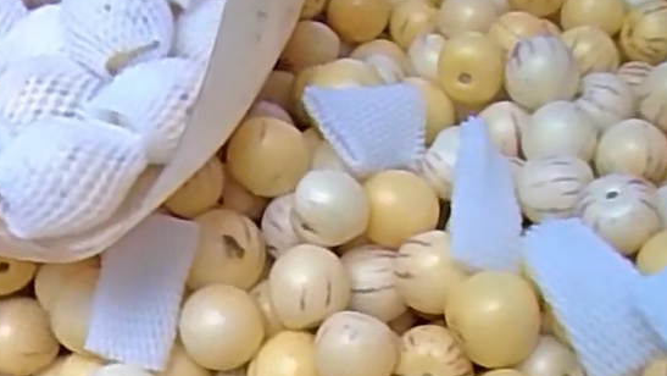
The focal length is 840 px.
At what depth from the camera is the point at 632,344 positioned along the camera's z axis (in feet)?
1.551

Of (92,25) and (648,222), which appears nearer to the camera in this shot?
(648,222)

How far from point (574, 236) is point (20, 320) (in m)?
0.409

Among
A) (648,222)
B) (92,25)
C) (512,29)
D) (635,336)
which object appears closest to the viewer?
(635,336)

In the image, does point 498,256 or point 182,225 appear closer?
point 498,256

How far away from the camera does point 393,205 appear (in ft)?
1.974

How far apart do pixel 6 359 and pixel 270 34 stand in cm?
30.8

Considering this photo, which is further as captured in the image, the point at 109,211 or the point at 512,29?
the point at 512,29

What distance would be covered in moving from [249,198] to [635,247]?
0.280 meters

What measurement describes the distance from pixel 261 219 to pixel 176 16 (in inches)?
6.30

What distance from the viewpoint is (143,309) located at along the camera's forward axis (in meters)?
0.561

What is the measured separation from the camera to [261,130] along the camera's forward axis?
0.616 metres

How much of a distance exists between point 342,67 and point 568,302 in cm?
26.8

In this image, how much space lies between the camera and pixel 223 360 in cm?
56.5

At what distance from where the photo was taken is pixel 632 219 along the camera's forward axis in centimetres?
52.9

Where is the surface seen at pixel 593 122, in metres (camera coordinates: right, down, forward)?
(0.196, -0.049, 0.625)

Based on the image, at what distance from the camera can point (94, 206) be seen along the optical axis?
0.521 m

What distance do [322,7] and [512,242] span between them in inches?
14.06

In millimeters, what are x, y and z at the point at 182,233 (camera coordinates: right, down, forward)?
(-104, 32, 583)

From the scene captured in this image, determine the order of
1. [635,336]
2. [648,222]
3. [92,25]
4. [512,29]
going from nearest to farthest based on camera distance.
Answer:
[635,336] < [648,222] < [92,25] < [512,29]

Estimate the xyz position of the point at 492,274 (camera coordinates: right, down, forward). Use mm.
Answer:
(102, 55, 533)

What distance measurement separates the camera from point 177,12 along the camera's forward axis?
2.039 ft

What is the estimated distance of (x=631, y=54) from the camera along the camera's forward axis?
71.4 cm
